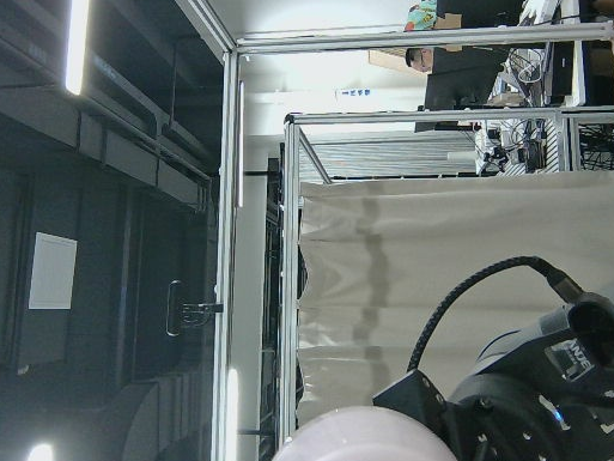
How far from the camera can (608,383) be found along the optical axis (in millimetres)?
301

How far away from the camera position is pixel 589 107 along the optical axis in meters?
1.82

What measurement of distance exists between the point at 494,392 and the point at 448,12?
204.1cm

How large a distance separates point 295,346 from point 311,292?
187mm

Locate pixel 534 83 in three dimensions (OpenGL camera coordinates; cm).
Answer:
(88.4, 57.3, -210.7)

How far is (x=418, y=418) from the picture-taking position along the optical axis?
269 mm

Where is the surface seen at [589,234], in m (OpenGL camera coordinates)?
(0.912, -0.012, -1.763)

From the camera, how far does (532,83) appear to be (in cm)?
212.8

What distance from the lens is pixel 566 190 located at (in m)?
1.78

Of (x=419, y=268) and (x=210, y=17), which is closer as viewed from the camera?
(x=210, y=17)

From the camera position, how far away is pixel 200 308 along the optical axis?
1306 mm

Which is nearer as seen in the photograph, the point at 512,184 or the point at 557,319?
the point at 557,319

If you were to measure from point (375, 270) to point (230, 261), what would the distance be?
0.69 metres

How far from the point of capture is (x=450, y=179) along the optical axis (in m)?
1.86

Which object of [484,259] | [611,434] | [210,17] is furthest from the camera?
[484,259]

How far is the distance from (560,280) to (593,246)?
163.6cm

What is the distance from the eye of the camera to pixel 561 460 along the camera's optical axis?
0.29m

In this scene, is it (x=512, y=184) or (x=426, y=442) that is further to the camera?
(x=512, y=184)

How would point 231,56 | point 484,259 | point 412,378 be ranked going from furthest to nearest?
1. point 484,259
2. point 231,56
3. point 412,378

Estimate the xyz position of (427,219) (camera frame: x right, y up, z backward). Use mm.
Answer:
(407, 36, -1853)

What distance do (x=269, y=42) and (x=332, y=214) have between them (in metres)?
0.73

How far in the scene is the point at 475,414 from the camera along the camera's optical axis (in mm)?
299

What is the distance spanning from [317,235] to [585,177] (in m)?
0.90
